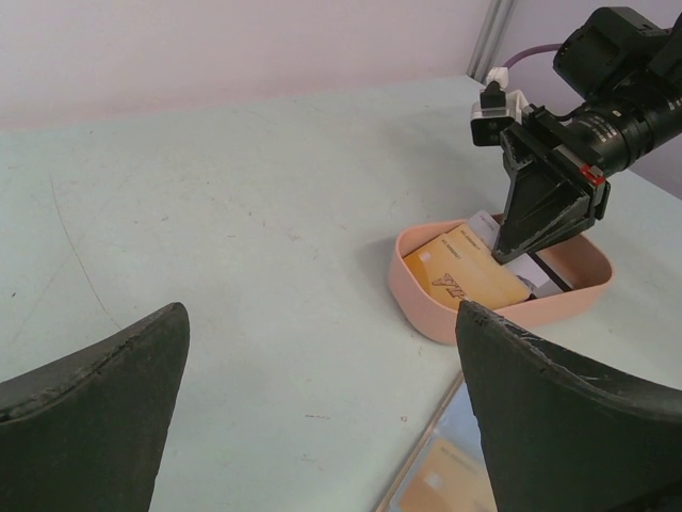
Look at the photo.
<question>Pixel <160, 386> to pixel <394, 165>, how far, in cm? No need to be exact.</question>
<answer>Around 46 centimeters, point to point.</answer>
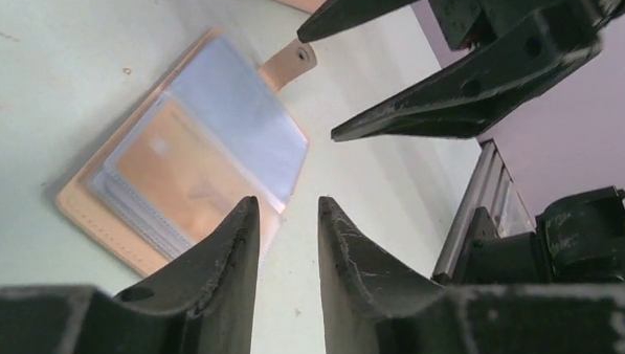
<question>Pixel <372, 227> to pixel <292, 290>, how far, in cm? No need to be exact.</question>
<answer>Around 11 centimeters, point to point.</answer>
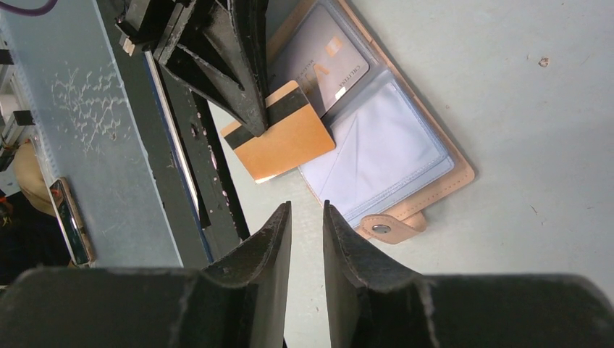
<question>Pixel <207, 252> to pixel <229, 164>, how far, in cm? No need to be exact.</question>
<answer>Around 11 centimeters, point to point.</answer>
